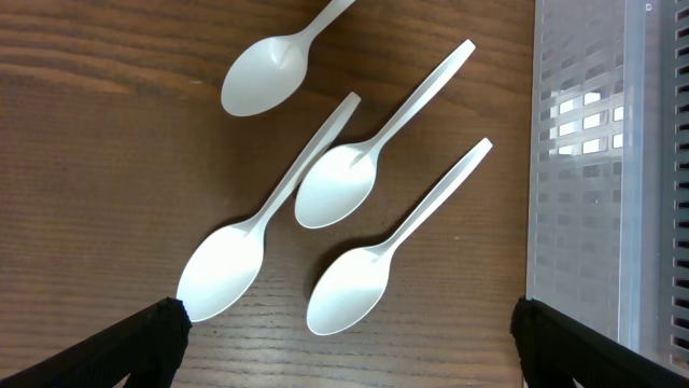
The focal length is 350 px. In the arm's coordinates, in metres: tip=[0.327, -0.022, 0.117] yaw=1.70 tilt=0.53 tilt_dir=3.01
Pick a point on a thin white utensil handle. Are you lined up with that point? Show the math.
Thin white utensil handle: pixel (465, 166)
Spot straight below the gripper: (315, 258)
Offset right in the picture: about 0.100 m
Offset up in the picture: about 0.061 m
Picture right, in the arm's axes = (cos(yaw), sin(yaw)) = (cos(1.70), sin(1.70)) = (-0.129, 0.992)
Picture up, in the arm's axes = (-sin(yaw), cos(yaw)) = (-0.992, -0.129)
Move = offset right * picture right + offset up * picture up = 0.100 * (-0.129, 0.992) + 0.061 * (-0.992, -0.129) = (-0.073, 0.091) m
Goal = tip + move = (0.327, -0.022) + (-0.073, 0.091) = (0.254, 0.069) m
Distance to move = sqrt((-0.073)^2 + 0.091^2) = 0.117 m
Lined up (within 0.02 m)? 0.117 >= 0.02, so no
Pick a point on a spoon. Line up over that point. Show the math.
Spoon: pixel (336, 188)
Spot straight below the gripper: (315, 258)
Offset right in the picture: about 0.011 m
Offset up in the picture: about 0.044 m
Picture right, in the arm's axes = (cos(yaw), sin(yaw)) = (cos(1.70), sin(1.70)) = (-0.129, 0.992)
Picture up, in the arm's axes = (-sin(yaw), cos(yaw)) = (-0.992, -0.129)
Move = offset right * picture right + offset up * picture up = 0.011 * (-0.129, 0.992) + 0.044 * (-0.992, -0.129) = (-0.045, 0.005) m
Goal = tip + move = (0.327, -0.022) + (-0.045, 0.005) = (0.282, -0.017) m
Distance to move = sqrt((-0.045)^2 + 0.005^2) = 0.045 m
Lined up to begin with (within 0.02 m)? 0.045 >= 0.02, so no
